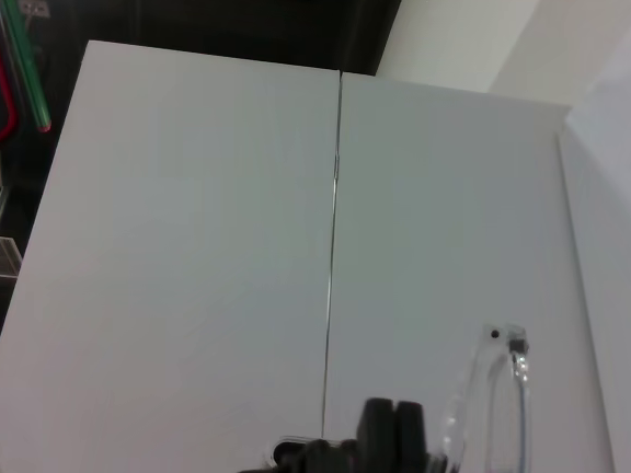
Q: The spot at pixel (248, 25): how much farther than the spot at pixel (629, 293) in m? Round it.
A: around 2.5 meters
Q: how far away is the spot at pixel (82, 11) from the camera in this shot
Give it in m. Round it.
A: around 3.3 meters
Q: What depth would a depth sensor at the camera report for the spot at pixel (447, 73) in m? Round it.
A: around 2.1 meters
